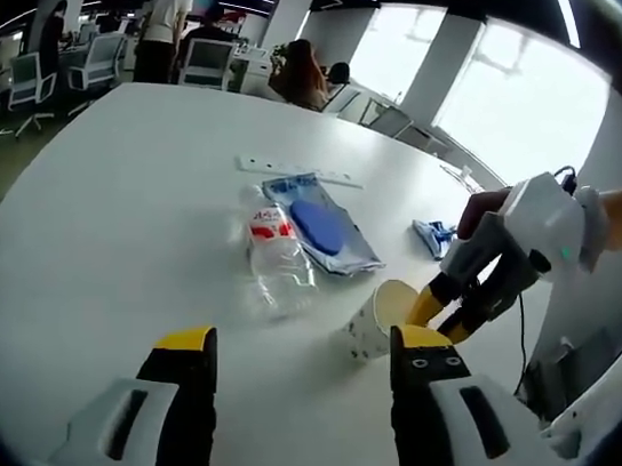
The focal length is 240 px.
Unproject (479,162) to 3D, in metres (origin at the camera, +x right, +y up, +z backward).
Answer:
(1.758, 0.705, -1.976)

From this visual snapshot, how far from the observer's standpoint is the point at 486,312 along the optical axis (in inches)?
6.57

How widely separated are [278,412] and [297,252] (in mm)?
163

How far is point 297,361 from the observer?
21.4 cm

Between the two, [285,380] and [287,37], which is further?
[287,37]

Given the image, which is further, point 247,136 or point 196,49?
point 196,49

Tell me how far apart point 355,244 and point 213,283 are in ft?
0.727

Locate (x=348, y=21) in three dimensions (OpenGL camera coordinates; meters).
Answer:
(0.840, 4.472, -3.588)

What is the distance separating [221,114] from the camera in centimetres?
59.1

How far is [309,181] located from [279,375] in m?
0.325

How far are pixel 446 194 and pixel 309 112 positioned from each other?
2.218 feet

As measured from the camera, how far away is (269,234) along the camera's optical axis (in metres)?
0.250

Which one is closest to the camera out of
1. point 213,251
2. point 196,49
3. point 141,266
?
point 141,266

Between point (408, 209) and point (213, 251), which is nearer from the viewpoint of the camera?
point (213, 251)

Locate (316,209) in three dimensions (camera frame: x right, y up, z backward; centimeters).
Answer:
(0.8, 3.8, -39.2)

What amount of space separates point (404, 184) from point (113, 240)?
0.742 metres

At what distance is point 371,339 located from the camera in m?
0.200

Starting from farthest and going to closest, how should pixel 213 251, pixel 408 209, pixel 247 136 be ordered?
pixel 408 209, pixel 247 136, pixel 213 251

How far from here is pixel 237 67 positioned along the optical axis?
2420 mm

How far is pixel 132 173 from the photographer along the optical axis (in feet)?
0.981

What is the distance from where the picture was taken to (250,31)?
4.253 meters

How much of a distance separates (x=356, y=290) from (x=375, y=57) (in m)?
4.303

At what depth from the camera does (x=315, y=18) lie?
4.323 metres
